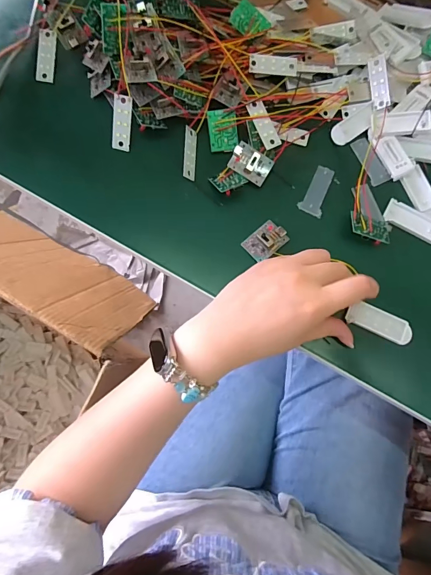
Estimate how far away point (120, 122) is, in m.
0.319
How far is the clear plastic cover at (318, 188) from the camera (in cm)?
32.9
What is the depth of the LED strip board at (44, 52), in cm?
34.2
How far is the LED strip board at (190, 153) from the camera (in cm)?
32.3
